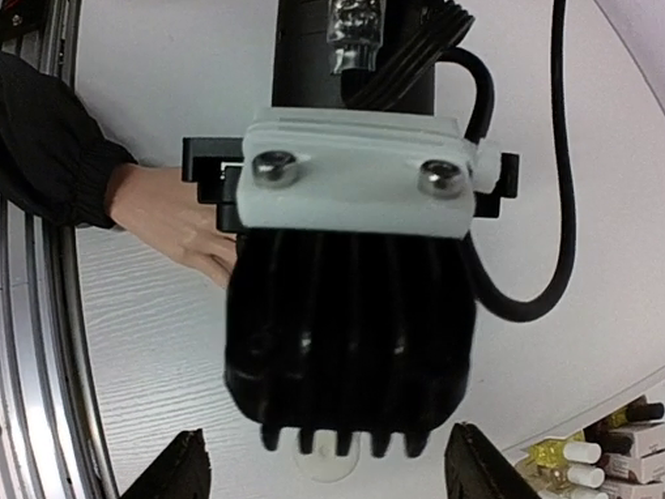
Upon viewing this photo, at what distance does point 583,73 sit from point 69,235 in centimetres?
59.4

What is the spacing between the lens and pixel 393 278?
6.1 cm

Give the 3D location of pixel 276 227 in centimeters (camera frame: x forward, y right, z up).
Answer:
(6.6, -0.8, 0.3)

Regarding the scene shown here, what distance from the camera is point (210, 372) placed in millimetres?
333

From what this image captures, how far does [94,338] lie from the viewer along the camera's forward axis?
12.97 inches

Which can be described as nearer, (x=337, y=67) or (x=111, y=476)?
(x=337, y=67)

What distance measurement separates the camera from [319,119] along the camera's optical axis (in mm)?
86

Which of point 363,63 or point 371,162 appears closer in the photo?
point 371,162

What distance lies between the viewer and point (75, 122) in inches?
12.33

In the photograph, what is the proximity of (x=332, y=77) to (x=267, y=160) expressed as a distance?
2.72 inches

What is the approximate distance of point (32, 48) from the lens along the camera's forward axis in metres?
0.392

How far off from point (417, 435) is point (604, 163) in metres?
0.486

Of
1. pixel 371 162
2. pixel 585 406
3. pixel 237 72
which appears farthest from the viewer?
pixel 237 72

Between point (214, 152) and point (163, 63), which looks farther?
point (163, 63)

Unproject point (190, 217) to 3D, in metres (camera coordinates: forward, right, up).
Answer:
(0.327, -0.107, 0.024)

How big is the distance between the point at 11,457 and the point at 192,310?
0.689ft

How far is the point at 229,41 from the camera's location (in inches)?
16.72

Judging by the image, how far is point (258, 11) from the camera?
440mm

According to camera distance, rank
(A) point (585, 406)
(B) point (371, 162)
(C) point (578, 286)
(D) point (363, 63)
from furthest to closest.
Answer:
(C) point (578, 286)
(A) point (585, 406)
(D) point (363, 63)
(B) point (371, 162)

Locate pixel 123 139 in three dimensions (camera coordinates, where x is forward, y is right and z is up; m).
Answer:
(0.381, -0.196, 0.102)

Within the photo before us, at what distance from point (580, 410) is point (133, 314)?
0.400 m

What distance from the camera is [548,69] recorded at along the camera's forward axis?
0.461 meters

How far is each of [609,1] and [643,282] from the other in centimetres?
44.0
